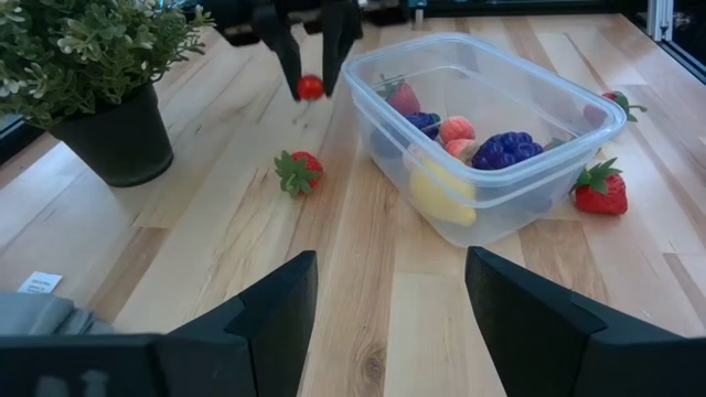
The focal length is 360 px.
Q1. If a pointer landed on the tupperware when it was meant for the strawberry at <300, 170>, which direction would correct it, left or right?
A1. left

Q2. If a robot asked for the item further right, in the camera's view, chose wrongly, which did it take, the strawberry at <300, 170> or the tupperware?
A2. the strawberry

Q3. If y increases upward from the bottom of the image, is the y of the strawberry at <300, 170> minus the y of the tupperware positive or negative?
A3. negative

Q4. Numbering the items starting from the image's left edge, which gets number 1, the red cherry at <310, 88> or the pink fruit at <457, 128>?
A4. the red cherry

